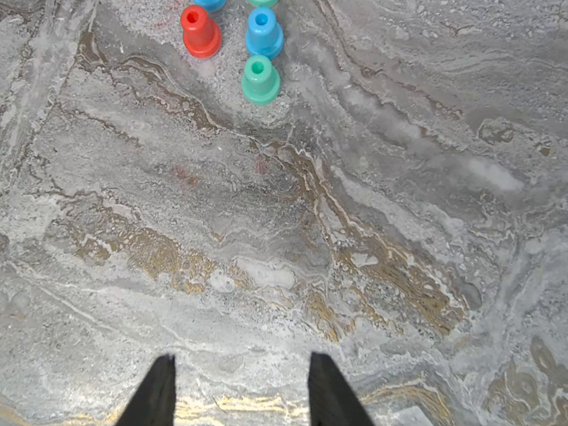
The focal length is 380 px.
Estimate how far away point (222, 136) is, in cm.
26.4
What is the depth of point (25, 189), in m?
0.27
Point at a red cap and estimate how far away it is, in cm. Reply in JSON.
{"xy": [200, 28], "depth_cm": 24.1}
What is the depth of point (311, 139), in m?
0.26
